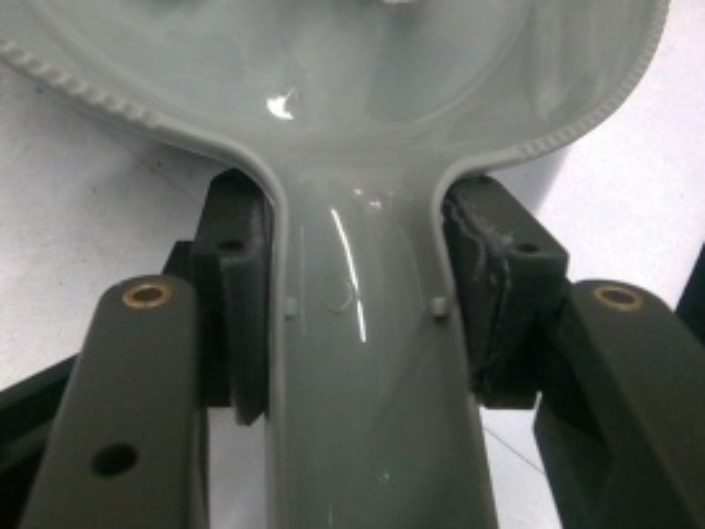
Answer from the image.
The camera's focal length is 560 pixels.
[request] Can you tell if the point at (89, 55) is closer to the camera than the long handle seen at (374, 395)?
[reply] no
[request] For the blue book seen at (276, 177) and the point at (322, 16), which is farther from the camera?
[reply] No blue book in view, so I can't say.
